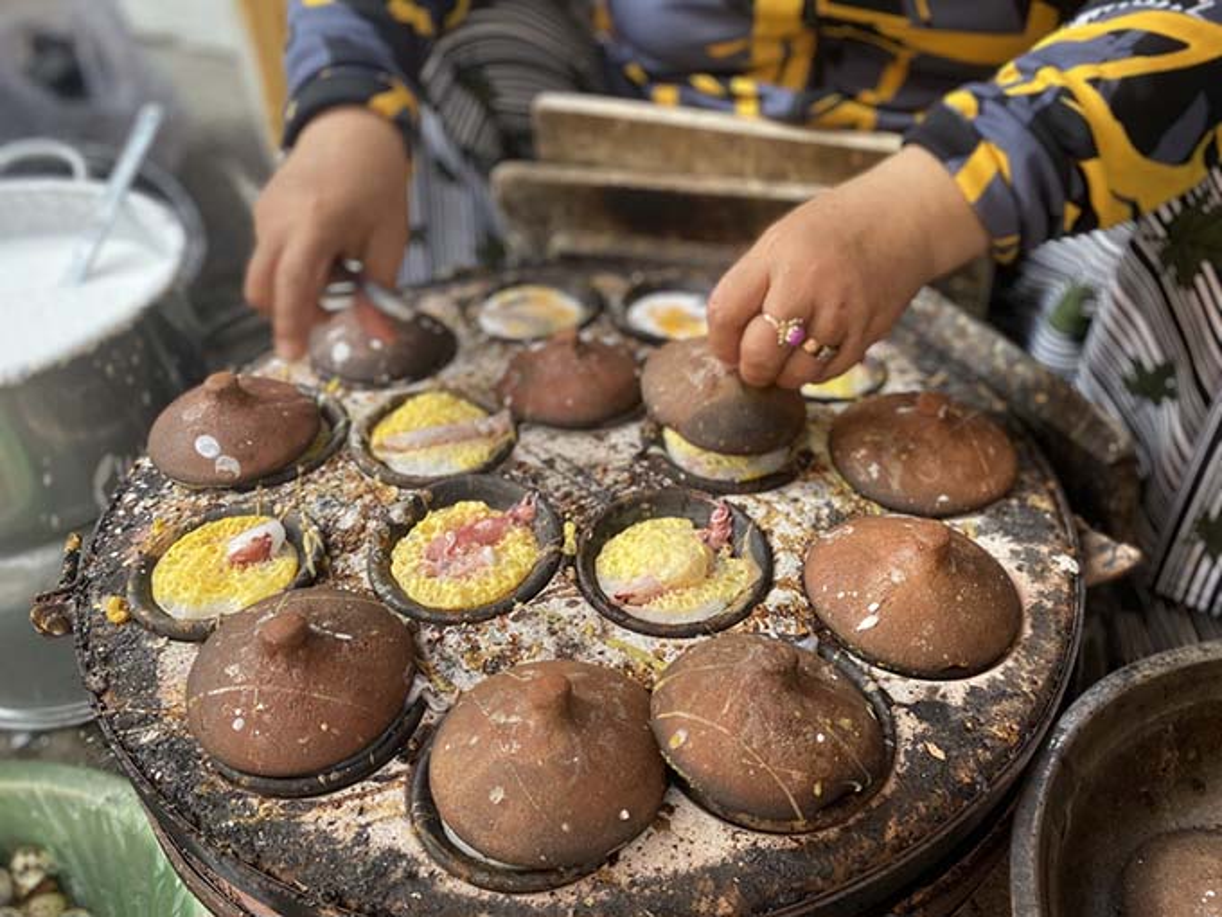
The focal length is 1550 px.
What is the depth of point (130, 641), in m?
0.721
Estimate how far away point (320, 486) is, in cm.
80.5
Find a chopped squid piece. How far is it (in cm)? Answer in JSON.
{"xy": [450, 434], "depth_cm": 82.2}
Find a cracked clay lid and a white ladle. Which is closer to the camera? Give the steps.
Cracked clay lid: at (549, 765), depth ≈ 63.3 cm
White ladle: at (115, 193), depth ≈ 104.2 cm
Comparison: 63.3 < 104.2
Closer: cracked clay lid
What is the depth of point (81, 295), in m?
1.037
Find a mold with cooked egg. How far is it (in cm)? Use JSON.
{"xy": [676, 569], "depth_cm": 74.0}
